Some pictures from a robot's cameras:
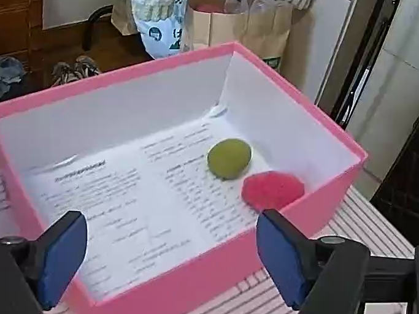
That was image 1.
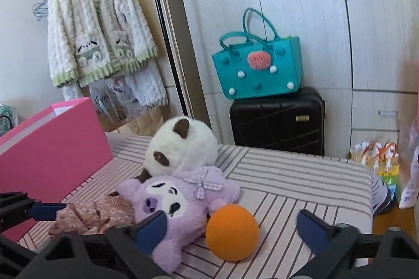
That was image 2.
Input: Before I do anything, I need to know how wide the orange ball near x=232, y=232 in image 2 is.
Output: The orange ball near x=232, y=232 in image 2: about 39 mm.
